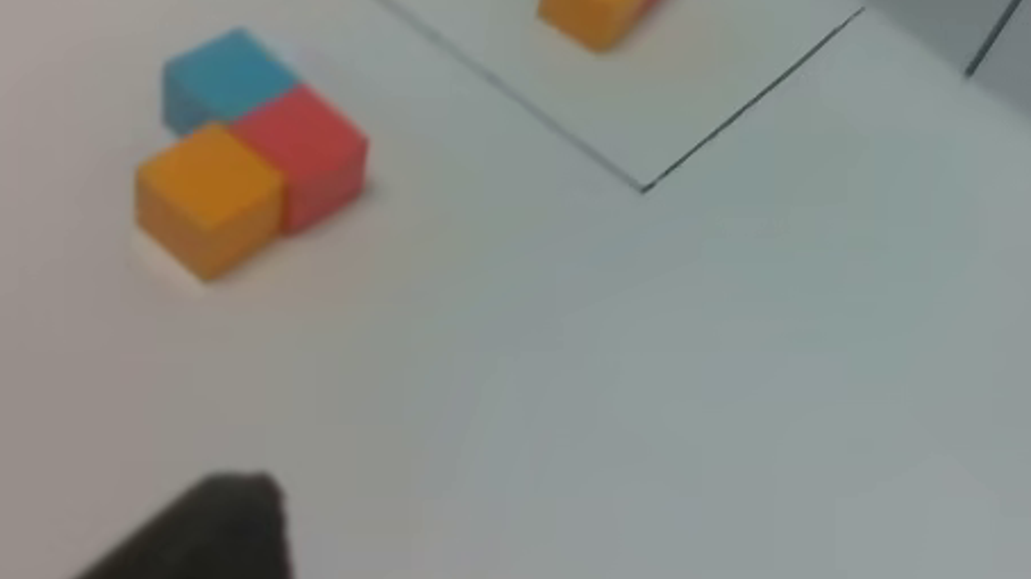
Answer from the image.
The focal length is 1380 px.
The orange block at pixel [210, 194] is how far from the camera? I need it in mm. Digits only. 541
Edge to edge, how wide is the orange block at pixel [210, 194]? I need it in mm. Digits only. 55
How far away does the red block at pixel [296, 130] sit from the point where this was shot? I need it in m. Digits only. 0.57
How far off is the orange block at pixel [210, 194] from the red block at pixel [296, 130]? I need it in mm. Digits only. 47
